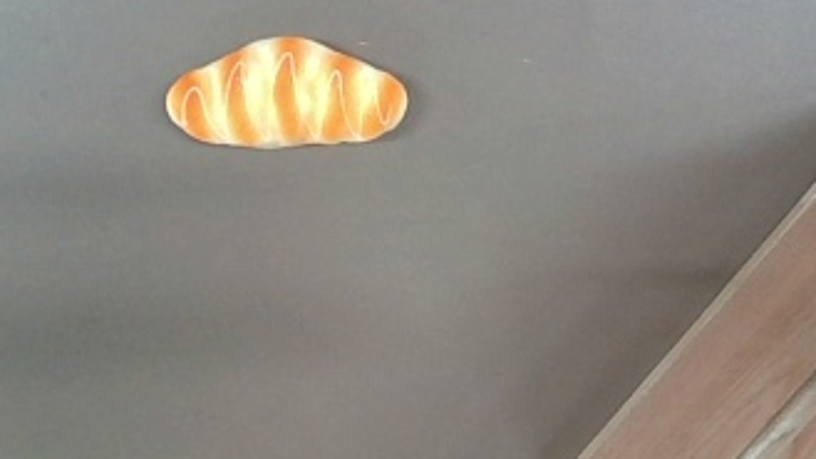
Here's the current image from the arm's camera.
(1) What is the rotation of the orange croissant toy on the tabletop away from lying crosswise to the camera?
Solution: 0°.
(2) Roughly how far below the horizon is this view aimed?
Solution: 77°.
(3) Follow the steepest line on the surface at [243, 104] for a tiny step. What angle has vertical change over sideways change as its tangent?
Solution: 0°.
